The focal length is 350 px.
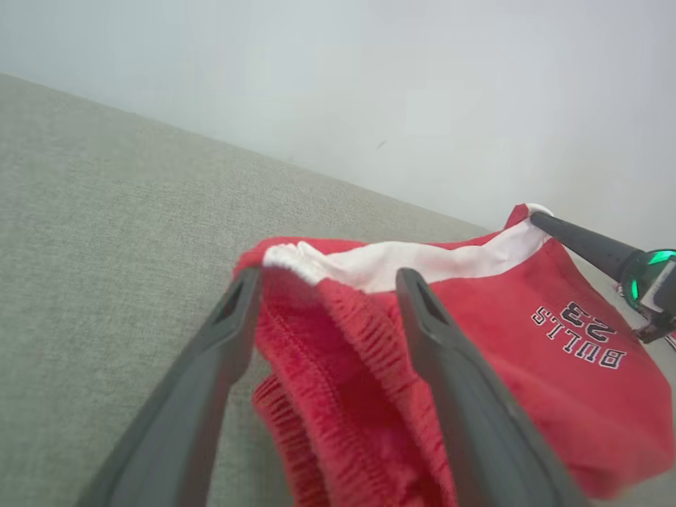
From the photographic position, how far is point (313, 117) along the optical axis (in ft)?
1.550

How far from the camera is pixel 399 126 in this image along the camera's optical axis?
50.9cm

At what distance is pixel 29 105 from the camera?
20.6 centimetres

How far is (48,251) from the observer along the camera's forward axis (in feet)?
0.439

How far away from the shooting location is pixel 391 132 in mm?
511

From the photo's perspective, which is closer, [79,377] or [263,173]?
[79,377]

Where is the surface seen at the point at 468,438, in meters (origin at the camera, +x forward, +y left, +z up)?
(0.064, -0.025, -0.036)

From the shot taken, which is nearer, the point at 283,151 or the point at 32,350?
the point at 32,350

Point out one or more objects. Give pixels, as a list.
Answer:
- gathered waistband (317, 317)

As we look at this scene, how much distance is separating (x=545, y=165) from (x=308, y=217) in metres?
0.532

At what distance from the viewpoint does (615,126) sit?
58.1 centimetres

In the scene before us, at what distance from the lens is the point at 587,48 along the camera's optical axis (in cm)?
49.2

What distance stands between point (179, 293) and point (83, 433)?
65 mm

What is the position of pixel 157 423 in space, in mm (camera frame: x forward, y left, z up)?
(58, 33, -31)

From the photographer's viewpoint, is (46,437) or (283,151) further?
(283,151)

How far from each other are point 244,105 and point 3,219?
352 millimetres

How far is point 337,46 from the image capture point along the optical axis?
42.7cm

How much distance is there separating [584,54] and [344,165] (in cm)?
37.5
